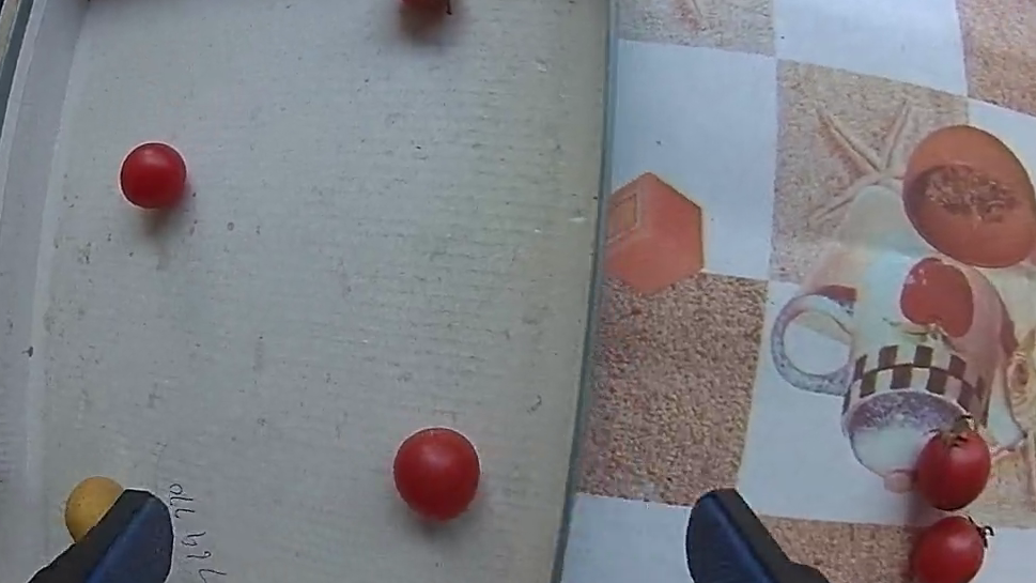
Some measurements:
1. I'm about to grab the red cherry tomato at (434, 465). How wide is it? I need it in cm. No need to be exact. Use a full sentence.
A grasp on the red cherry tomato at (434, 465) requires a jaw opening of about 2 centimeters.
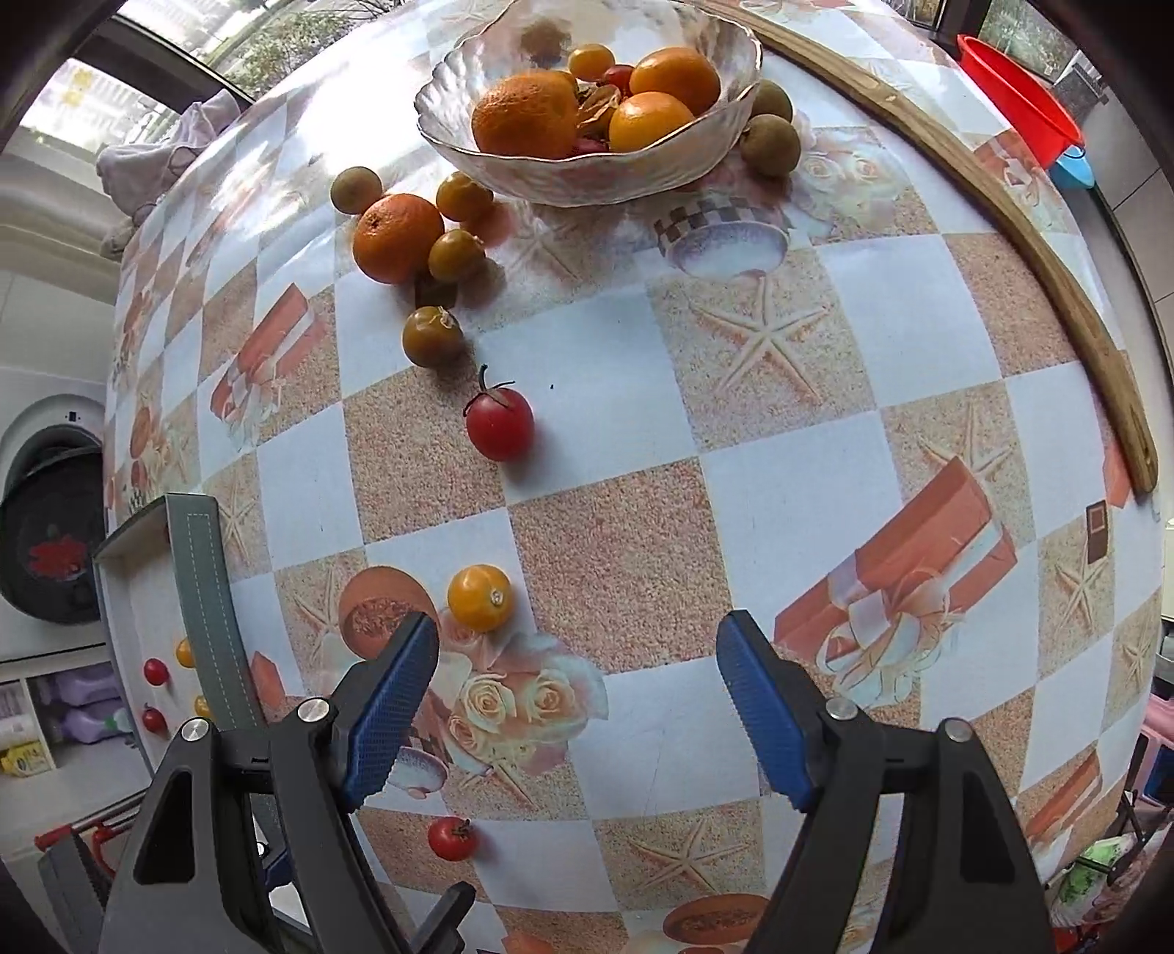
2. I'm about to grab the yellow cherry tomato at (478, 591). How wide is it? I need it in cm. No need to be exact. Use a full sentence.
A grasp on the yellow cherry tomato at (478, 591) requires a jaw opening of about 2 centimeters.
